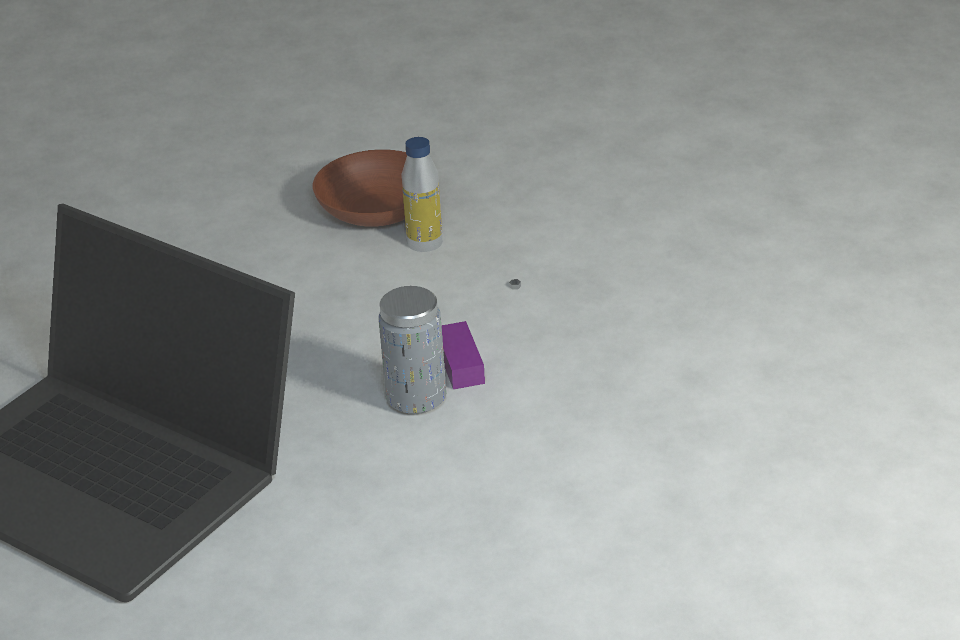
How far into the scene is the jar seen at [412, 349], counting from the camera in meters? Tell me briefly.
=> About 2.14 meters.
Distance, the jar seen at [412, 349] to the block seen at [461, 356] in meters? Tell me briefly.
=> approx 0.11 meters
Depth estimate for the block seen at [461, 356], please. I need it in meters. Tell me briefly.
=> Looks like 2.24 meters.
